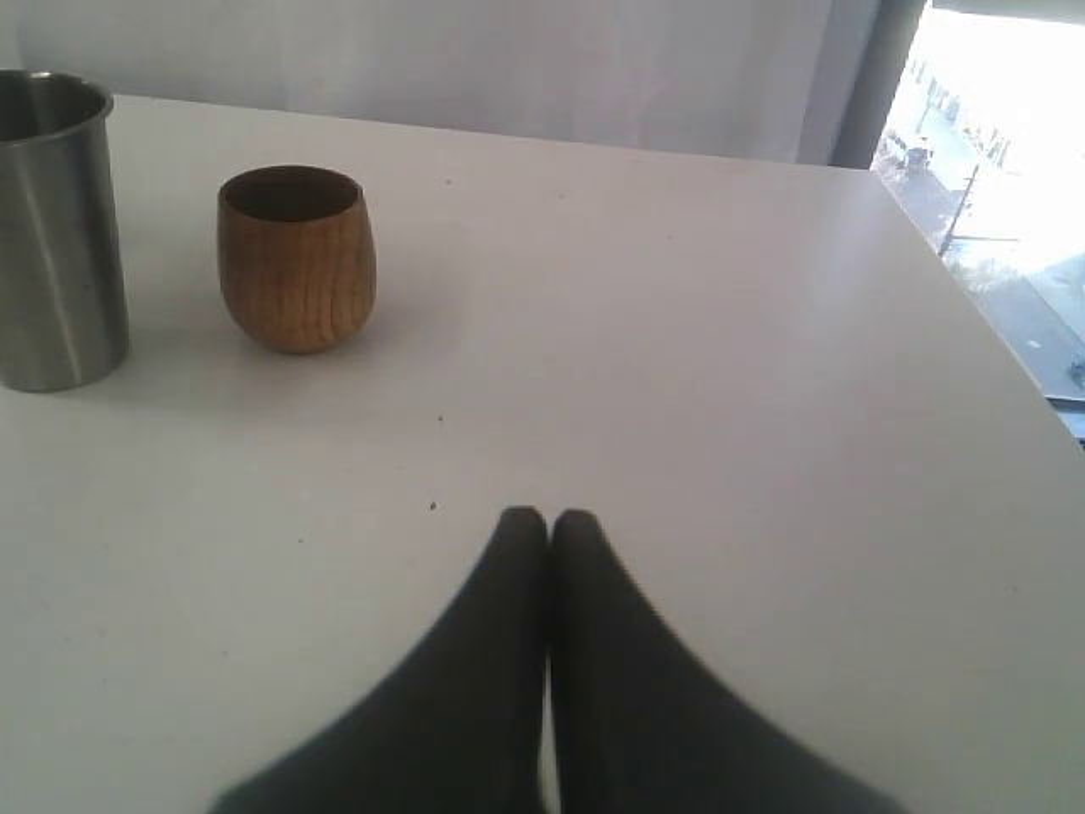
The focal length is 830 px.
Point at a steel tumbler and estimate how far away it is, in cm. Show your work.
Location: (61, 287)
Opposite edges: (64, 75), (64, 389)
Apparent span = 389 - 75 = 314 px
Actual span ~ 14.6 cm
Distance from the camera = focal length * actual span / apparent span = 830 * 14.6 / 314 = 38.6 cm
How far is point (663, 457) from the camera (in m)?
0.412
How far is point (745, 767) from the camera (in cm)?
6.1
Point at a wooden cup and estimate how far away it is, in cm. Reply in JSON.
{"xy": [295, 236], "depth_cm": 41.1}
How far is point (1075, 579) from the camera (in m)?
0.372
